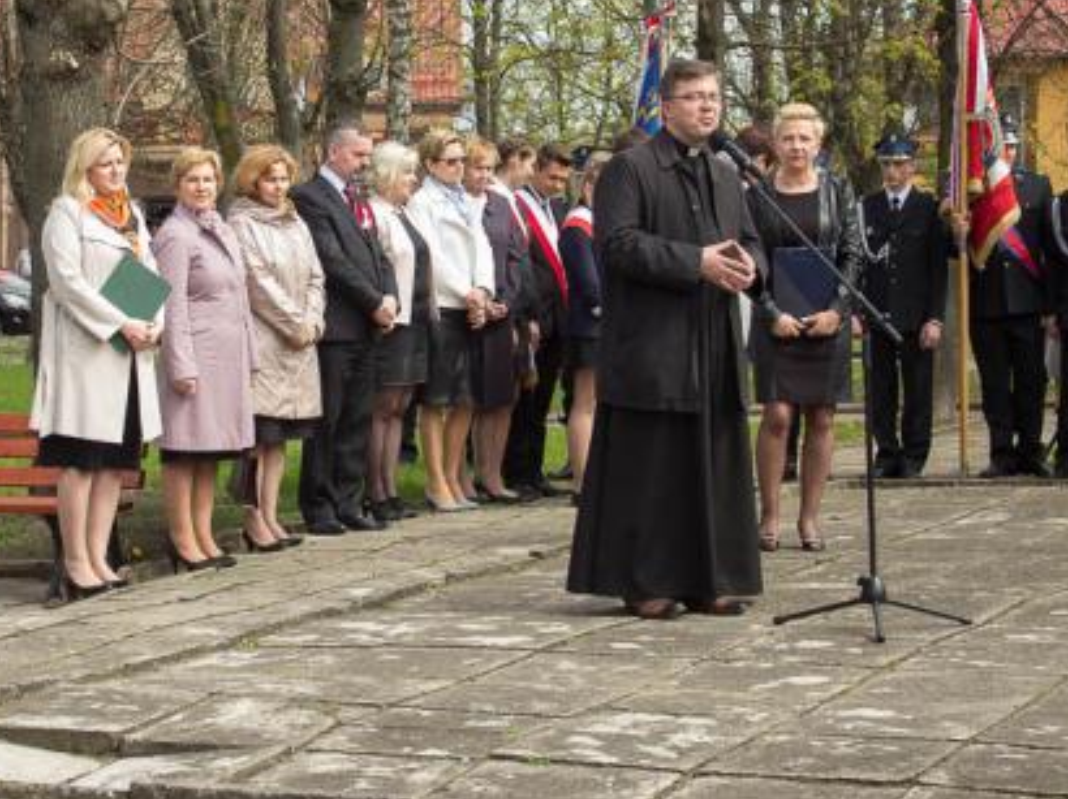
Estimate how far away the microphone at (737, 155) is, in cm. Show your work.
Edges: (710, 147), (767, 147)
Actual size across the view ≈ 21.8 cm
Size in the image = 767 − 710 = 57 px
Focal length ≈ 2690 px
Depth = focal length × actual size / size in the image = 2690 × 21.8 / 57 = 1028.8 cm
